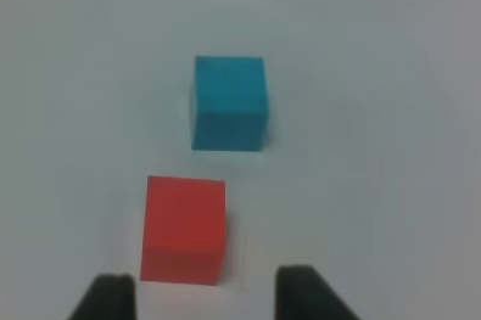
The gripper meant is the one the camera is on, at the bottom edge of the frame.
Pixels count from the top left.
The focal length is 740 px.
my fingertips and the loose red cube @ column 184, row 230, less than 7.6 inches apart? no
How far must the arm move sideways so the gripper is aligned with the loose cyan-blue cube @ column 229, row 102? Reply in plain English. 1.4 inches to the right to line up with the loose cyan-blue cube @ column 229, row 102.
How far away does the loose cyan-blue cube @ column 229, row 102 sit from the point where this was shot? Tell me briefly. The depth is 16.1 inches.
